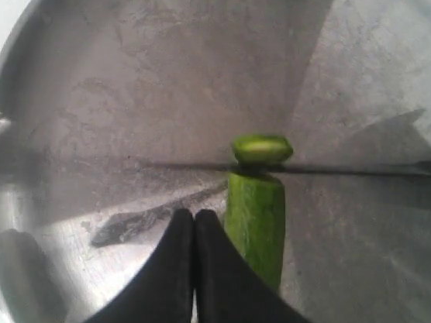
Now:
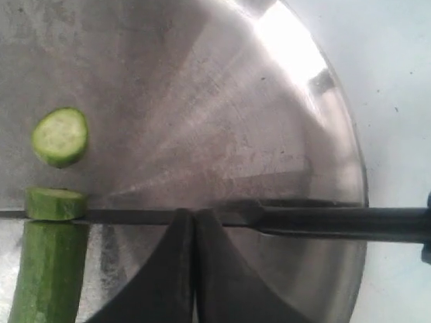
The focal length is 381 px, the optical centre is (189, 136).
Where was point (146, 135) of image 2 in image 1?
[315, 104]
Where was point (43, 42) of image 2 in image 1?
[218, 18]
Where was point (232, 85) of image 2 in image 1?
[406, 52]
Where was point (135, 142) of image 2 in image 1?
[304, 112]
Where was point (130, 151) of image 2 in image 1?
[300, 120]
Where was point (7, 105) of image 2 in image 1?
[190, 78]
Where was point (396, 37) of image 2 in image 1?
out of view
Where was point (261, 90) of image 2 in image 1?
out of view
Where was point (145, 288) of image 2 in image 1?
on the gripper
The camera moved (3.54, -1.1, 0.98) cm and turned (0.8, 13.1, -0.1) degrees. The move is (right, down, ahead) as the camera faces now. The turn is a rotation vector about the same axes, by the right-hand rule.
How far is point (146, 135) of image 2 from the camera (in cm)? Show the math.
In image 1: (315, 104)
Lens distortion: small
Corrected for the turn = (315, 104) rotated by (-0.8, -13.1, 0.1) degrees = (224, 111)
Disparity in x = 224 - 146 = 78 px
Pixels from centre = 224 - 189 = 35 px
Depth = (focal length × move right - pixels from centre × move ahead) / disparity = (381 × 3.54 - 35 × 0.98) / 78 = (1348.74 - 34.3) / 78 = 1314.44 / 78 = 16.9 cm
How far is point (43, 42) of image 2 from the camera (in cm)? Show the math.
In image 1: (218, 18)
Lens distortion: small
Corrected for the turn = (218, 18) rotated by (-0.8, -13.1, 0.1) degrees = (131, 23)
Disparity in x = 131 - 43 = 88 px
Pixels from centre = 131 - 189 = -58 px
Depth = (focal length × move right - pixels from centre × move ahead) / disparity = (381 × 3.54 - (-58) × 0.98) / 88 = (1348.74 - (-56.84)) / 88 = 1405.58 / 88 = 16.0 cm
